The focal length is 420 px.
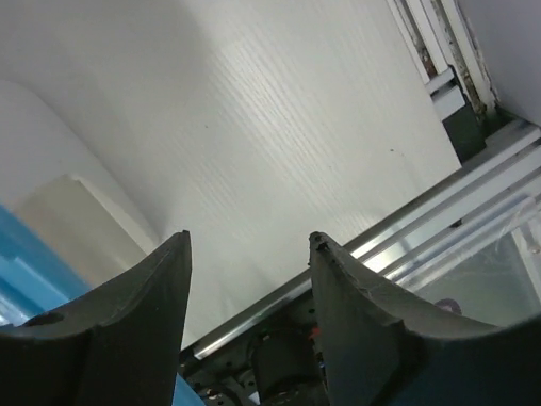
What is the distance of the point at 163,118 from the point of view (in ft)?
0.992

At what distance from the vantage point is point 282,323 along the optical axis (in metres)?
0.407

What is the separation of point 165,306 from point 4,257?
68 mm

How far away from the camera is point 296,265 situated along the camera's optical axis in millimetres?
393

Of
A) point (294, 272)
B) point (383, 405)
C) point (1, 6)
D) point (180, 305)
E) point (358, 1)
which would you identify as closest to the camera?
point (383, 405)

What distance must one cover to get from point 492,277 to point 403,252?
0.397ft

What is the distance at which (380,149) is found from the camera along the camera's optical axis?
35.3 centimetres

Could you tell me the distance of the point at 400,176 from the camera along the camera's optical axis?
370mm

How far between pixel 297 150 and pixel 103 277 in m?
0.198

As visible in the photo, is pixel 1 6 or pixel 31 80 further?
pixel 31 80

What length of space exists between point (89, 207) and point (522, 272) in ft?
1.454

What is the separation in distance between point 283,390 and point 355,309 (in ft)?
0.946

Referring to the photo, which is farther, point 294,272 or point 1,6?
point 294,272

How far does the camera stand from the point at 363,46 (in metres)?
0.309

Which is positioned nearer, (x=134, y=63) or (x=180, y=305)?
(x=180, y=305)

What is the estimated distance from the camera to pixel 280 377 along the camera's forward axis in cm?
36.0

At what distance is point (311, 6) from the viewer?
0.288m

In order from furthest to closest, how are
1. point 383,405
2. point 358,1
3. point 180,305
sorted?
point 358,1 > point 180,305 > point 383,405

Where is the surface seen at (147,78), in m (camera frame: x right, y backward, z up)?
(-0.087, -0.287, 0.088)

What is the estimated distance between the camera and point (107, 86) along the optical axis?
0.284 meters

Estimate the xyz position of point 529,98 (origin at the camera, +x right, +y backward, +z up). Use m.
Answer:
(0.225, -0.364, 0.091)

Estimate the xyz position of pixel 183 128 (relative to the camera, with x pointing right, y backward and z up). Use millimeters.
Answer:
(-65, -309, 56)

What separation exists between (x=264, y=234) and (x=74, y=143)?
0.562ft
